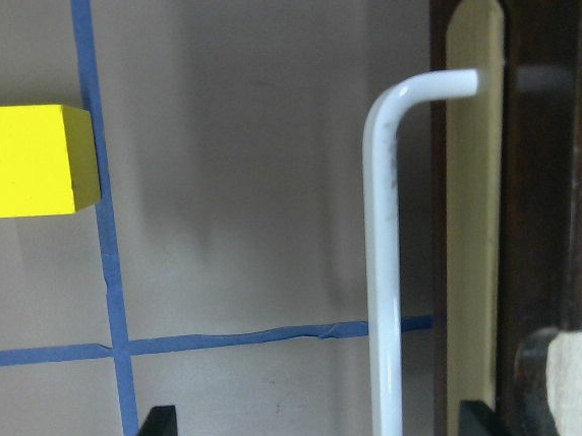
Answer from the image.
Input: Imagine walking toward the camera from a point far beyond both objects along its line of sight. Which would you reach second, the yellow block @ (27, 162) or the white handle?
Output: The white handle
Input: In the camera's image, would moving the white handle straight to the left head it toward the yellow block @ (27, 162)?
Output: Yes
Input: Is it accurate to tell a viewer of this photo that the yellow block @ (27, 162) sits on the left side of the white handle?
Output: Yes
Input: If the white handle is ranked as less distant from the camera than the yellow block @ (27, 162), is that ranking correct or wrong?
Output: Correct
